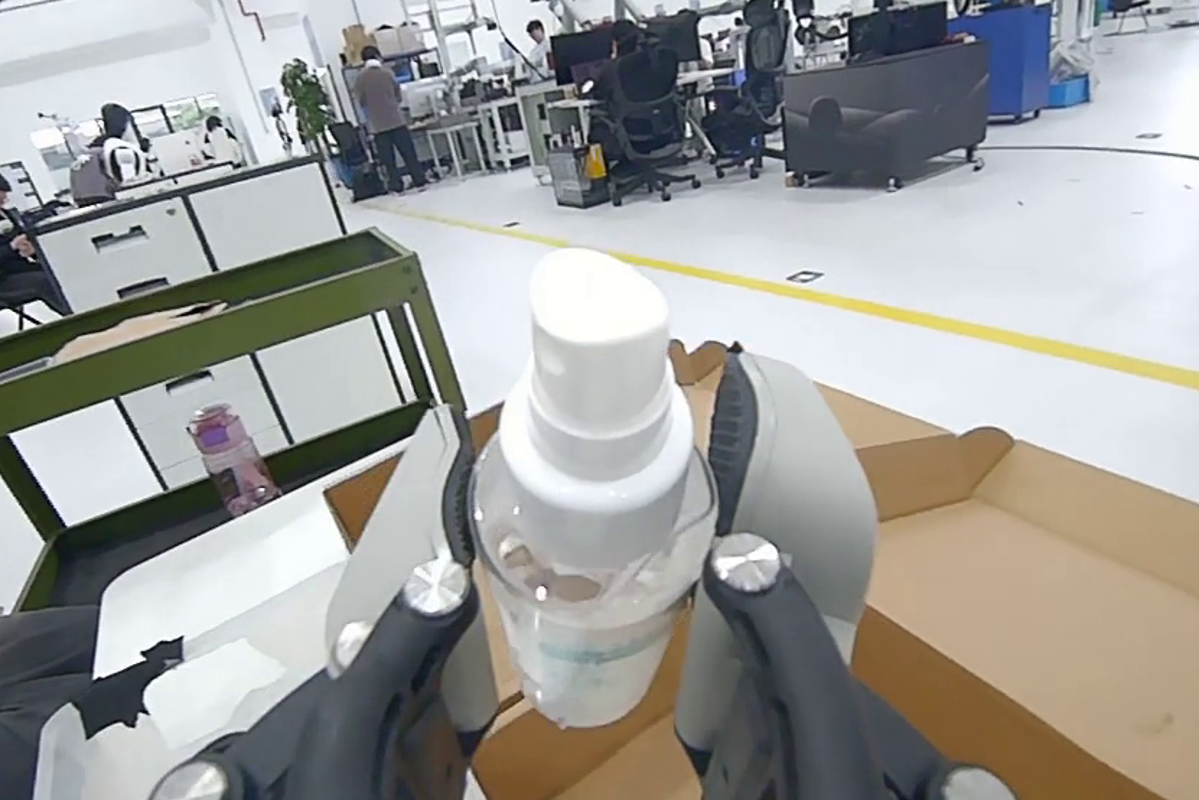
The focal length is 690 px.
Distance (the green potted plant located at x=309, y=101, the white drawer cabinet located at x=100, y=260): 543 centimeters
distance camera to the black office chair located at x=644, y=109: 456 centimeters
